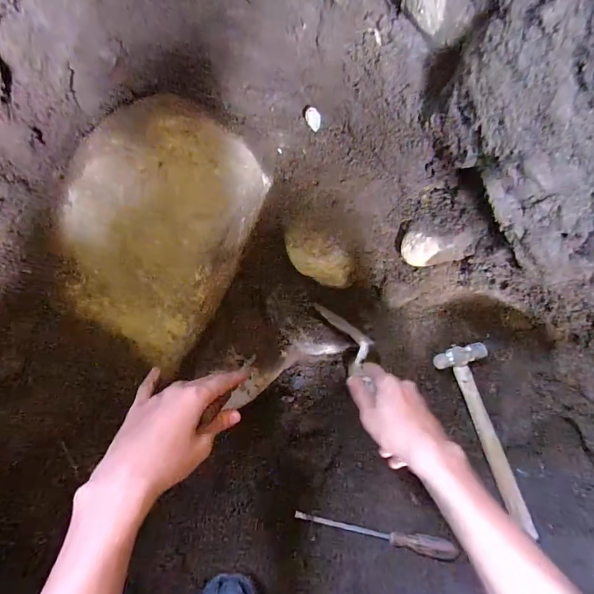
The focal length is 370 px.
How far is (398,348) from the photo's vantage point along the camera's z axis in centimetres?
56.0

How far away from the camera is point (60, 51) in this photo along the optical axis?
41.8 centimetres

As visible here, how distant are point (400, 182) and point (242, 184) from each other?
0.212 m

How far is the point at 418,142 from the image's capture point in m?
0.468

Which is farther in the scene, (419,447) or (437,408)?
(437,408)

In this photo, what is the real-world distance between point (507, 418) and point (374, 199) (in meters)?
0.360

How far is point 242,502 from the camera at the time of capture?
55.2 cm

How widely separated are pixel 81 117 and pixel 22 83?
7.1 cm

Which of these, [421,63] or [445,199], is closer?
[421,63]

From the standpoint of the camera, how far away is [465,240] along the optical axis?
48.3 centimetres

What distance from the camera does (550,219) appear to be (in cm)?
35.7

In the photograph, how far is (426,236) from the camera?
47.5 cm

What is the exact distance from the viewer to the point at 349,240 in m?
0.501

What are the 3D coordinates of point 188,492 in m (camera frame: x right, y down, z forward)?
(-0.157, 0.284, 0.536)

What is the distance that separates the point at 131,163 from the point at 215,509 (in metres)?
0.478

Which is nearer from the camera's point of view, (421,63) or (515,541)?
(515,541)

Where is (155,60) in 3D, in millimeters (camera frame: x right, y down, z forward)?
(-176, -293, 460)

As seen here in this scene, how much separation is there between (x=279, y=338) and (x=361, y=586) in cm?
35.9

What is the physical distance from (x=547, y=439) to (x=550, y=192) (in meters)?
0.334

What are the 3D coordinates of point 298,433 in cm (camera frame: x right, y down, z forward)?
(0.3, 22.0, 60.0)

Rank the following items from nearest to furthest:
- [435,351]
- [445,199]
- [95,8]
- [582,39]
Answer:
[582,39] → [95,8] → [445,199] → [435,351]

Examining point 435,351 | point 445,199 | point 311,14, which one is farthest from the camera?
point 435,351

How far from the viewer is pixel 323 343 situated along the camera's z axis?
57.4 cm
